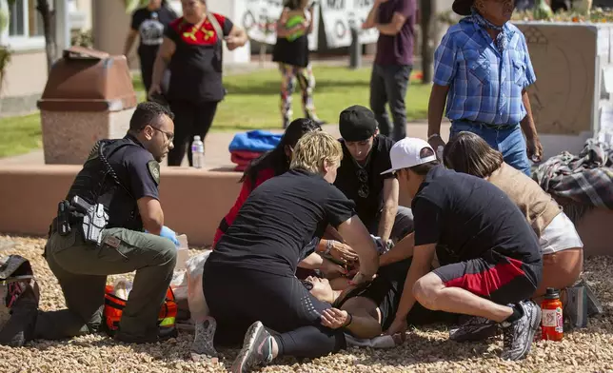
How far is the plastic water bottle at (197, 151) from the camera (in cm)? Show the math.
Endpoints: (197, 135), (198, 168)
Actual span: about 24.9 cm
Apparent span = sqrt((198 - 197)^2 + (168 - 135)^2) = 33 px
Focal length: about 1840 px
Distance = focal length * actual span / apparent span = 1840 * 24.9 / 33 = 1388.4 cm
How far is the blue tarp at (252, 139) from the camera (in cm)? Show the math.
Endpoints: (231, 140), (279, 141)
Actual span: about 34.5 cm
Apparent span = sqrt((279 - 231)^2 + (141 - 140)^2) = 48 px
Distance = focal length * actual span / apparent span = 1840 * 34.5 / 48 = 1322.5 cm
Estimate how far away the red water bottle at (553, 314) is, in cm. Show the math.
Endpoints: (550, 287), (552, 340)
Actual span: about 26.6 cm
Apparent span = sqrt((552 - 550)^2 + (340 - 287)^2) = 53 px
Distance = focal length * actual span / apparent span = 1840 * 26.6 / 53 = 923.5 cm
